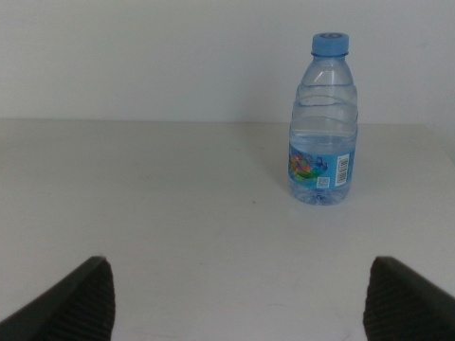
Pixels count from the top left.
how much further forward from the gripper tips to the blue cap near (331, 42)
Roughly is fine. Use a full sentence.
Projected onto the approach axis, the distance from the fingertips to the blue cap near (331, 42) comes to 29 cm.
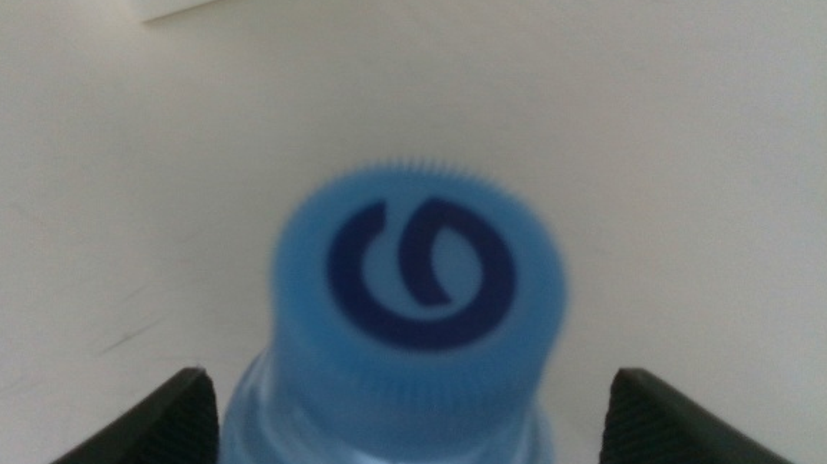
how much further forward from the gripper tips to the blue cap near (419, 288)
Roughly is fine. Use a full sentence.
Projected onto the approach axis, the distance from the fingertips to the blue cap near (419, 288) comes to 15 cm.
